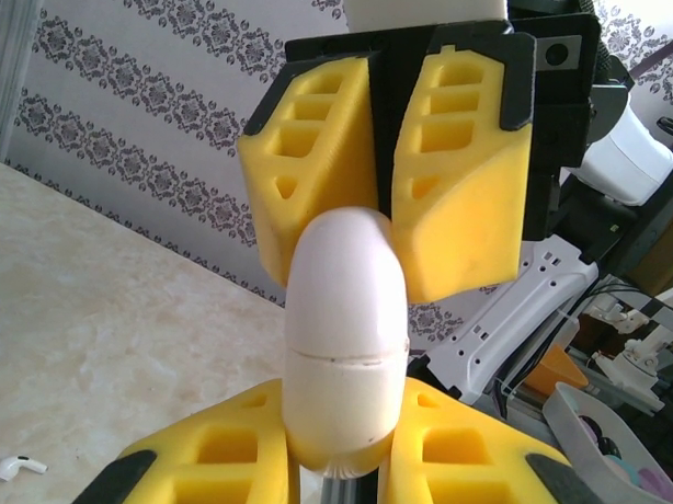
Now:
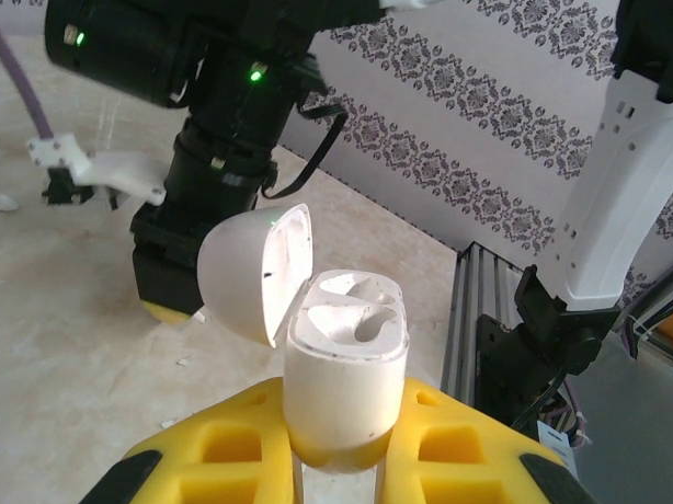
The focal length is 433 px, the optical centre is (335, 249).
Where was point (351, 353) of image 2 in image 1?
moved
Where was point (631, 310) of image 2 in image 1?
[498, 373]
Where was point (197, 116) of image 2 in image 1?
moved
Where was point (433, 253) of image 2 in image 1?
hidden
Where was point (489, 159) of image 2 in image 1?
hidden
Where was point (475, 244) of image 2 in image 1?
hidden
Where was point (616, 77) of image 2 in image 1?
moved
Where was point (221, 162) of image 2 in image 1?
moved
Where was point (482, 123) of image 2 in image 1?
hidden
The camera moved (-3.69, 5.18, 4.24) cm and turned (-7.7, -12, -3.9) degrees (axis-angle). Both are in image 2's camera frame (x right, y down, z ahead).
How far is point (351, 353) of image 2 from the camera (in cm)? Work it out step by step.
In image 1: it moved, so can't triangulate
Depth ≈ 6.5 cm
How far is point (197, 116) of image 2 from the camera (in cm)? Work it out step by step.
In image 1: it moved, so can't triangulate
Depth ≈ 24.4 cm
